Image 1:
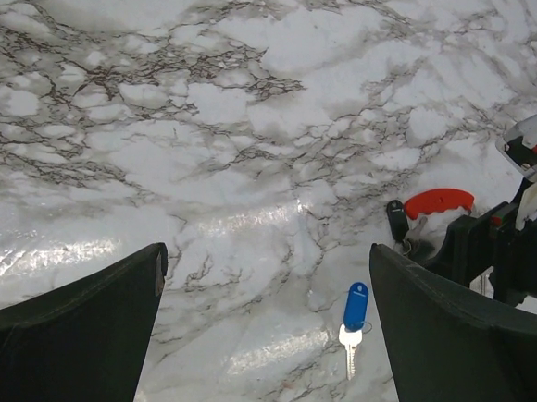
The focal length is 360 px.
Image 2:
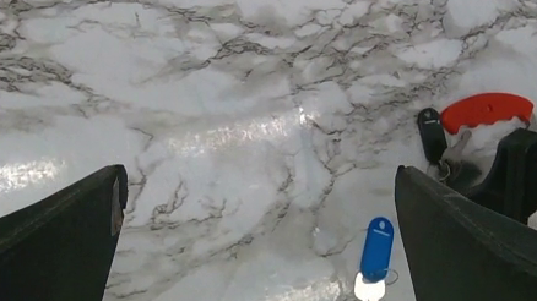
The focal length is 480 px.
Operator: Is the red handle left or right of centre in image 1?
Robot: right
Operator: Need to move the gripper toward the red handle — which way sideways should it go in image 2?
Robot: right
